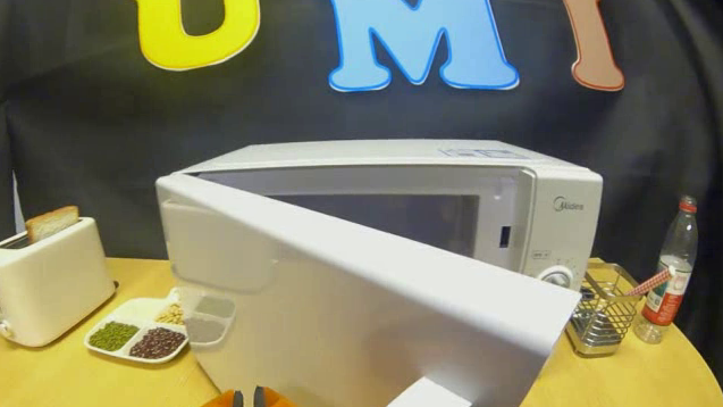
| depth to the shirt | shirt not found |
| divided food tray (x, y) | (142, 334) |
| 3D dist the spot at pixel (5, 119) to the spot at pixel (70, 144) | 26 cm |
